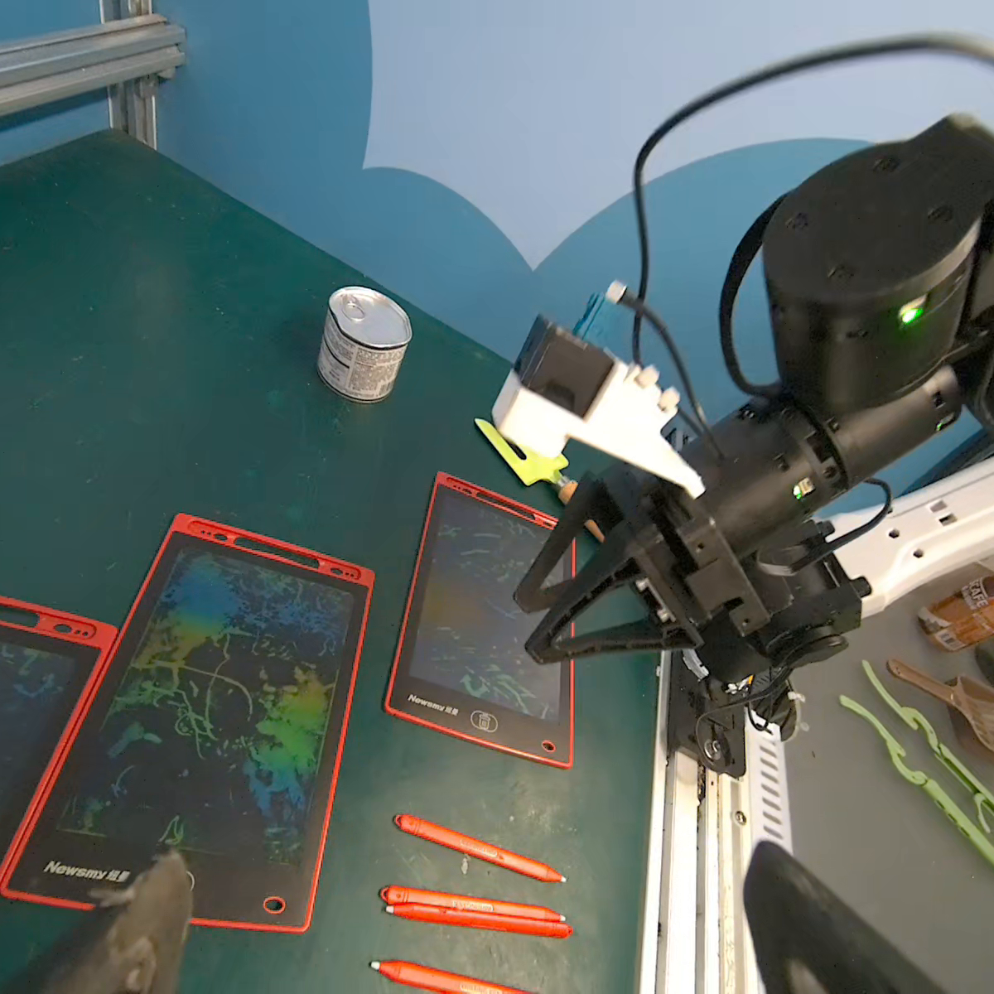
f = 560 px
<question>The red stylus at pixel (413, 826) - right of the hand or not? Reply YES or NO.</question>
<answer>NO.</answer>
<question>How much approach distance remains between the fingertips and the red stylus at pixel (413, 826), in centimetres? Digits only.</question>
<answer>17</answer>
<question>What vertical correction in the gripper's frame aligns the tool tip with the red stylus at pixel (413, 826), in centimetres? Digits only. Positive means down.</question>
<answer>21</answer>
